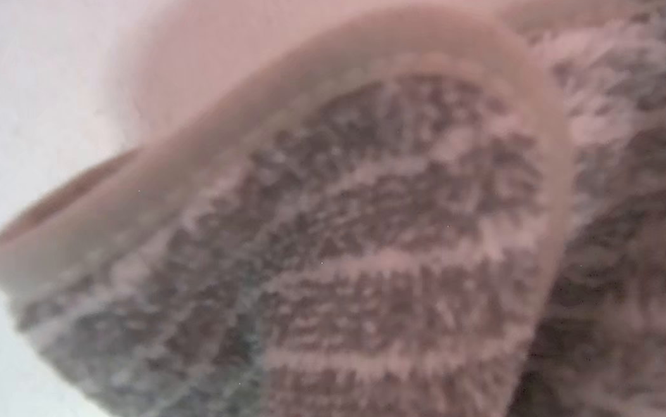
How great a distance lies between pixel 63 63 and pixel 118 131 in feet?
0.05

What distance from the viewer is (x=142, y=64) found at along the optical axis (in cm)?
8.7

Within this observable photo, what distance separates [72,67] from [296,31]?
46 mm

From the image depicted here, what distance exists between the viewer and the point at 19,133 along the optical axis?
94 mm

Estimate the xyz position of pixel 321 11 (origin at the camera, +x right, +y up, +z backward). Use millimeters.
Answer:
(-2, 34, -80)

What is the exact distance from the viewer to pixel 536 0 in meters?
0.07

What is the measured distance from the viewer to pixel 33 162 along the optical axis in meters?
0.10

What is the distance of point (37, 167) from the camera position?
0.313ft

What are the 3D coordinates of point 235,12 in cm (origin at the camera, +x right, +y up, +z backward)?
(-1.8, 3.4, -8.3)

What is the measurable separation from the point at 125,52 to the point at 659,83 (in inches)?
3.78

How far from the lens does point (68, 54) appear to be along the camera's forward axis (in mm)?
90

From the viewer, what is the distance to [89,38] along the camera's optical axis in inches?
3.47

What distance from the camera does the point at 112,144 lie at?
9.2 cm

